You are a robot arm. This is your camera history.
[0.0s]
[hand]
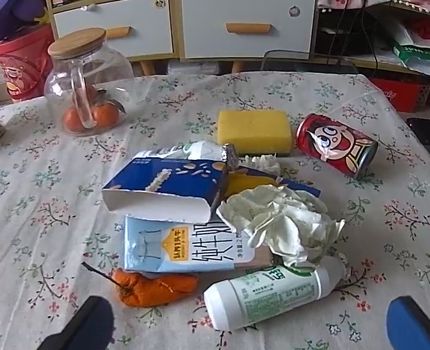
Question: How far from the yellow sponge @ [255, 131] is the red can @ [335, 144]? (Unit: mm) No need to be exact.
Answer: Somewhere around 93mm.

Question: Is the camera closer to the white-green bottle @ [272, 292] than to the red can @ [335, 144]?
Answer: Yes.

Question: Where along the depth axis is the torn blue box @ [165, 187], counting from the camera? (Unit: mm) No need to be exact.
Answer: Close to 242mm.

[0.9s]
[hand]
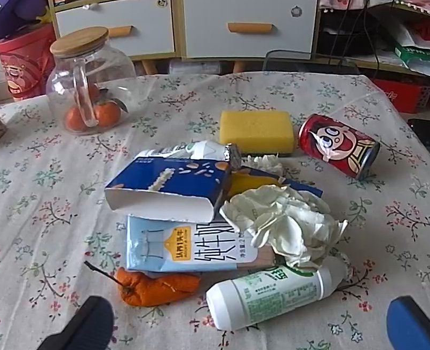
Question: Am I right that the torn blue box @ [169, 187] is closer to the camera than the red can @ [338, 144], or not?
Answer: Yes.

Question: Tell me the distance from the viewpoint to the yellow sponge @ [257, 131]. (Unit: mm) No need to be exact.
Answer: 376mm from the camera.

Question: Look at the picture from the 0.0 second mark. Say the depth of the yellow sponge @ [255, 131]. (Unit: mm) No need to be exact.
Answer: About 376mm from the camera.

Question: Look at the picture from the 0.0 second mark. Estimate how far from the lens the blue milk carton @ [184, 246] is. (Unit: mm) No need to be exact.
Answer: It's about 253mm away.

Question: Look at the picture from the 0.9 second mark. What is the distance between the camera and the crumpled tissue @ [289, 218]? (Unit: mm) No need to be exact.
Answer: The depth is 213mm.

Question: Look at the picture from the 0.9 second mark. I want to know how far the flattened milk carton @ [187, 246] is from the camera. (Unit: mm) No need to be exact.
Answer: Close to 252mm.

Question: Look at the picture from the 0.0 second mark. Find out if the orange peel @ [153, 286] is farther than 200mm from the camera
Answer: Yes.

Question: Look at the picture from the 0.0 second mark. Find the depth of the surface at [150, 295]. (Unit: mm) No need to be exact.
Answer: Roughly 246mm from the viewpoint.

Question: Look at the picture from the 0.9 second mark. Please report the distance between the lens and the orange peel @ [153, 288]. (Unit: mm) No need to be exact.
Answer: It's about 248mm away.

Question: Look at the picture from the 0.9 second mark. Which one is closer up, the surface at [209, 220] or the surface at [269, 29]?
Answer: I'd say the surface at [209, 220].

